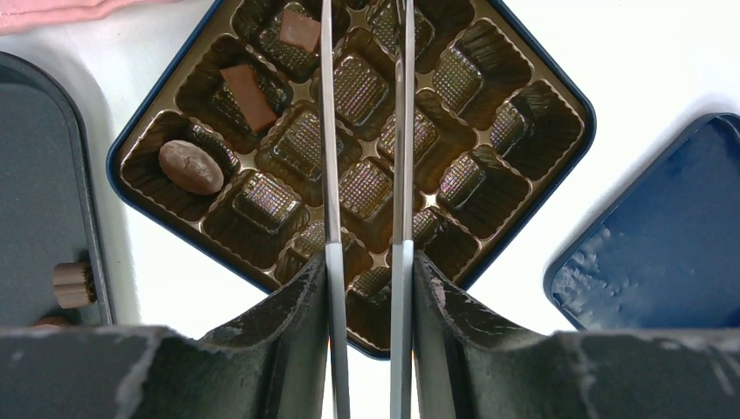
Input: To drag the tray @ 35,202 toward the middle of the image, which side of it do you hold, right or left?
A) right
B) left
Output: A)
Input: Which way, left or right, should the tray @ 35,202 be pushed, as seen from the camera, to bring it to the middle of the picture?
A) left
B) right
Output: B)
